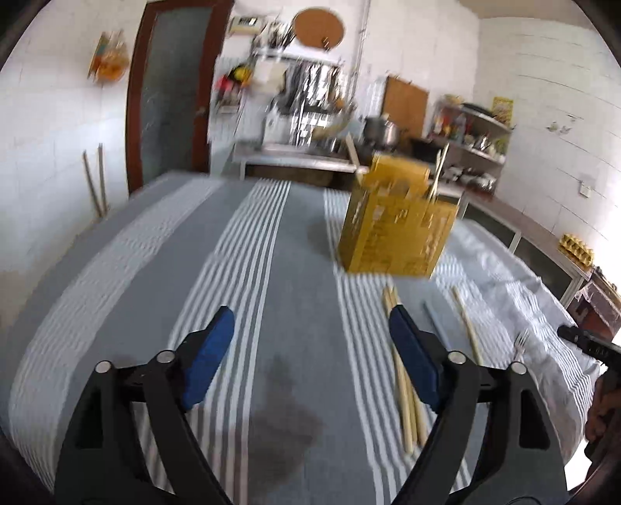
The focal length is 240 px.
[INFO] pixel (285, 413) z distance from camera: 0.159 m
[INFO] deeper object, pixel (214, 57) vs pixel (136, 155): pixel (136, 155)
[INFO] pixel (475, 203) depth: 1.358 m
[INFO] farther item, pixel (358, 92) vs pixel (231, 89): pixel (358, 92)
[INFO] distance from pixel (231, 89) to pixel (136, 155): 0.814 m
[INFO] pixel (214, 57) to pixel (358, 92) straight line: 1.035 m
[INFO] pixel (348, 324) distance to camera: 0.261 m
